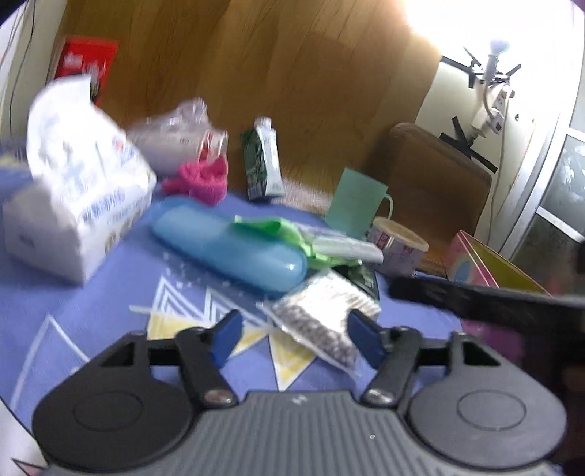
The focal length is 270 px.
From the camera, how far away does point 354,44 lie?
0.37 m

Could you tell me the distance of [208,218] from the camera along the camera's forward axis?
21.6 cm

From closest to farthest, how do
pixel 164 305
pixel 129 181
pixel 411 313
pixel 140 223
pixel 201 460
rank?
pixel 201 460 → pixel 164 305 → pixel 129 181 → pixel 140 223 → pixel 411 313

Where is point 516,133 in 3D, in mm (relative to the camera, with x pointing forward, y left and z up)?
(506, -583, 315)

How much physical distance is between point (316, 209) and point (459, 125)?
0.38 m

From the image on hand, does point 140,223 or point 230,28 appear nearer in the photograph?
point 140,223

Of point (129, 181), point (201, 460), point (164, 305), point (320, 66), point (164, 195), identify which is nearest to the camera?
point (201, 460)

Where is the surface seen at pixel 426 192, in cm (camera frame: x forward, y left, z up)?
(50.9, -26.1, 12.1)

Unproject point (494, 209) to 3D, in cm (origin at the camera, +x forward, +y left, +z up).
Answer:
(62.2, -55.3, 11.8)

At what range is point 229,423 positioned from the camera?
4.8cm

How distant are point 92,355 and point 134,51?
0.47 m

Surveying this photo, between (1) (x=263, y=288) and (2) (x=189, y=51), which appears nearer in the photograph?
(1) (x=263, y=288)

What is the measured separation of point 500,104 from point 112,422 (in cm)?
71.7

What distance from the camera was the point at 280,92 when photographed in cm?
40.2

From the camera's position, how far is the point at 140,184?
202 mm

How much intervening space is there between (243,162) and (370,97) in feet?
0.85

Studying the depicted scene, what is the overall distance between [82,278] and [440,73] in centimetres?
63.2

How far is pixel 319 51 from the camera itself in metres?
0.37

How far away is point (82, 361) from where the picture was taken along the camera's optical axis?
3.90 inches

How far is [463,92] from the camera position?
436 millimetres

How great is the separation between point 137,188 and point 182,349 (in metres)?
0.17

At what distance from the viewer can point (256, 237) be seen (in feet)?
0.71

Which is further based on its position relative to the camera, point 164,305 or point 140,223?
point 140,223
